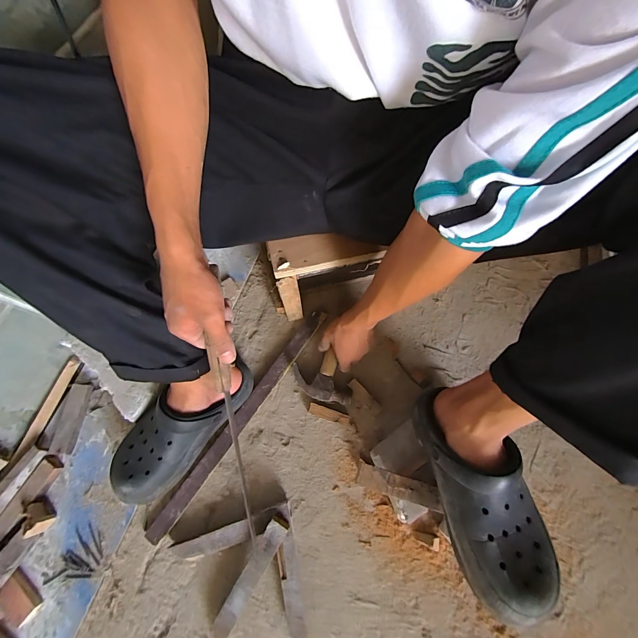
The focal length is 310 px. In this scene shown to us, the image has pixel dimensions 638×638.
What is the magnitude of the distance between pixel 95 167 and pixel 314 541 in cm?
61.4

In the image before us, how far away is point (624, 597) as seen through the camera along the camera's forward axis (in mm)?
504

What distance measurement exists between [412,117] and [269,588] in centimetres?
68.2

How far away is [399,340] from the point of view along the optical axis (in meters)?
0.640

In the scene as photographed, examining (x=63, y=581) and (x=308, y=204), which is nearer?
(x=308, y=204)

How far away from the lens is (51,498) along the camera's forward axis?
521 millimetres

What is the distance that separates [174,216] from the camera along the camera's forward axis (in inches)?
11.56

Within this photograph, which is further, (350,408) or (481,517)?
(350,408)

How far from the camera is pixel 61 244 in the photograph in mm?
343

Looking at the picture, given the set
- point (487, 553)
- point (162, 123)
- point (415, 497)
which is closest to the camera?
point (162, 123)

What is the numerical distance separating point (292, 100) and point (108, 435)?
2.034 ft

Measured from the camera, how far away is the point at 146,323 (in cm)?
41.6

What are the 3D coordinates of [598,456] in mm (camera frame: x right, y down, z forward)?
(246, 121, 268)

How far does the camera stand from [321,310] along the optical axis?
0.652 m

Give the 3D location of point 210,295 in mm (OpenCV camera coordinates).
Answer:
(-112, -24, 313)

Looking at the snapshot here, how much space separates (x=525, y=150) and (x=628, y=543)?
72.0 centimetres

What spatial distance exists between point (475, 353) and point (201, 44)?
25.56 inches

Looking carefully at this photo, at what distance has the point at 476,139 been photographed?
0.655ft

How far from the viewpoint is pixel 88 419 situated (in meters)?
0.571

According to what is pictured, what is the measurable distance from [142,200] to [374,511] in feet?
1.932

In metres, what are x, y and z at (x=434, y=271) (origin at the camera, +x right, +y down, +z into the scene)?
(0.108, -0.044, 0.286)

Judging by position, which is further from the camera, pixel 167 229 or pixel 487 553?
pixel 487 553

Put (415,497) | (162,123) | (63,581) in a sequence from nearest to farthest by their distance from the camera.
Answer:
1. (162,123)
2. (415,497)
3. (63,581)
